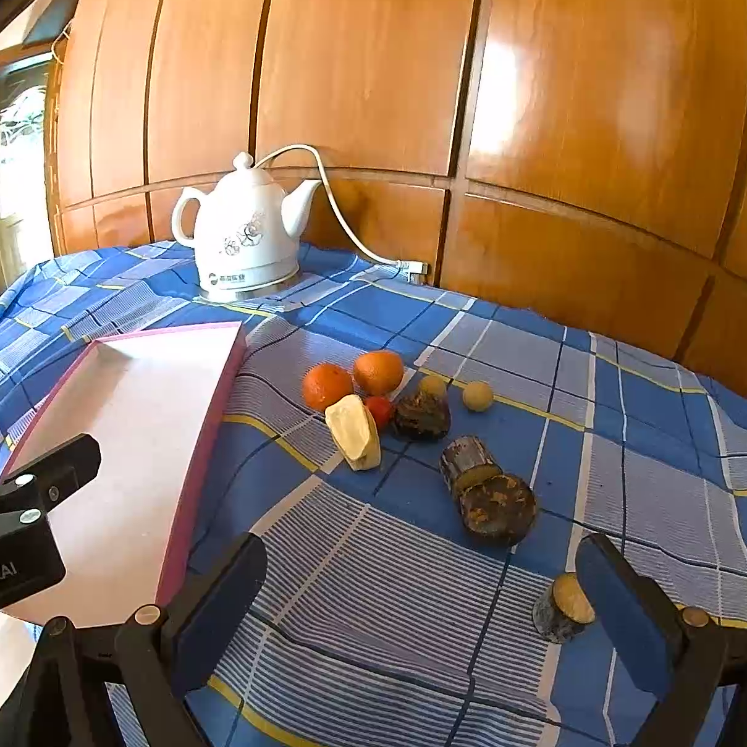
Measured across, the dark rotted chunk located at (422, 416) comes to 4.3 centimeters.
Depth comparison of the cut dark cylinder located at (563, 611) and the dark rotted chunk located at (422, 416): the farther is the dark rotted chunk.
